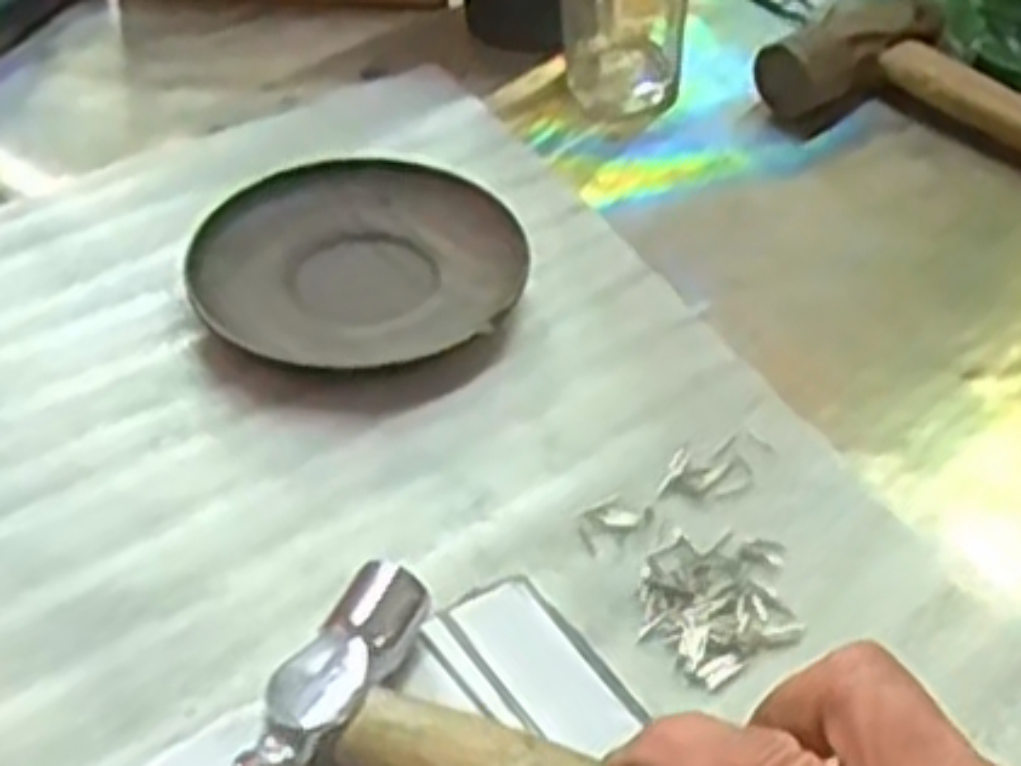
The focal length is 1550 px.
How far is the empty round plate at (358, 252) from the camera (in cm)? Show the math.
Opposite edges: (184, 263), (531, 263)
Actual span ≈ 12.2 cm
Span in the image = 531 - 184 = 347 px
Distance from the camera = focal length * actual span / span in the image = 1550 * 12.2 / 347 = 54.5 cm
